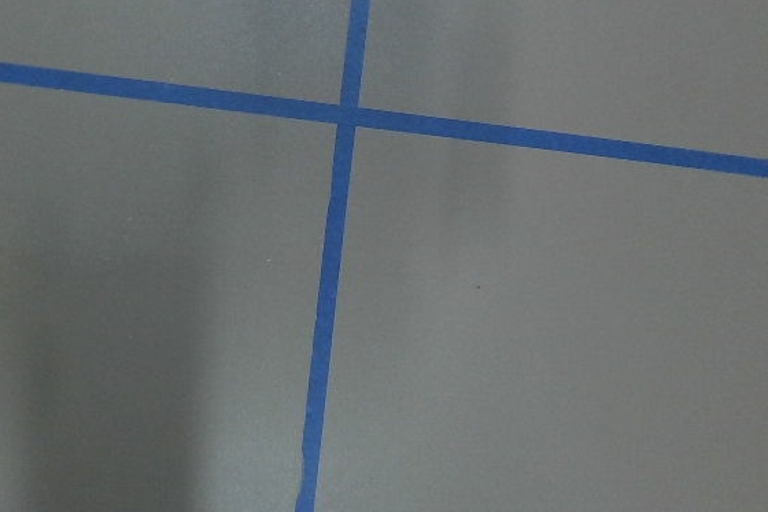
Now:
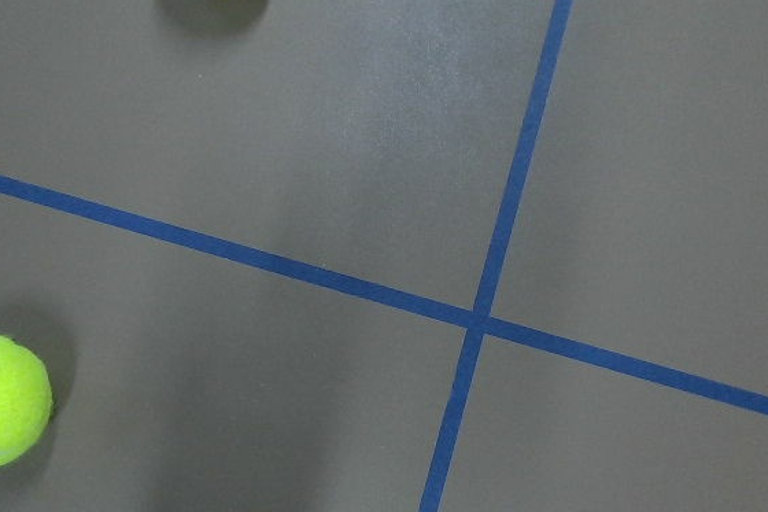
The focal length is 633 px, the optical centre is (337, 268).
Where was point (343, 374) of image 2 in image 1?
[214, 193]
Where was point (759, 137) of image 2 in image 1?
out of view
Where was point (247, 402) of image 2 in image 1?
[117, 240]
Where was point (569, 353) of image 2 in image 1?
[445, 133]
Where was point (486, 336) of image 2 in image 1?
[358, 129]
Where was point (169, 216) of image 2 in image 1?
out of view
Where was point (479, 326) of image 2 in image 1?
[349, 118]
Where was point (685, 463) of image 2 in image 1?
[570, 223]
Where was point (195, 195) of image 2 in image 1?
[11, 23]
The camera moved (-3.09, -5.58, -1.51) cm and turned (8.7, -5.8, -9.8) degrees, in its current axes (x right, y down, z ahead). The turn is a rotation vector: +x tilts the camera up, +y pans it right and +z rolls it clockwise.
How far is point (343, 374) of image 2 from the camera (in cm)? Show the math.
Same point in image 1: (214, 193)
Lens distortion: small
With the camera's turn undone = (214, 193) rotated by (-8.7, 5.8, 9.8) degrees = (286, 275)
Disparity in y = 275 - 374 = -99 px
Pixels from centre = 275 - 268 = 7 px
Depth = (focal length * move down - pixels from centre * move ahead) / disparity = (633 * (-5.58) - 7 * (-1.51)) / (-99) = (-3532.14 - (-10.57)) / (-99) = -3521.57 / (-99) = 35.6 cm
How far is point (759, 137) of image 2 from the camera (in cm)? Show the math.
Same point in image 1: out of view, so can't triangulate
Depth ~ 37.5 cm
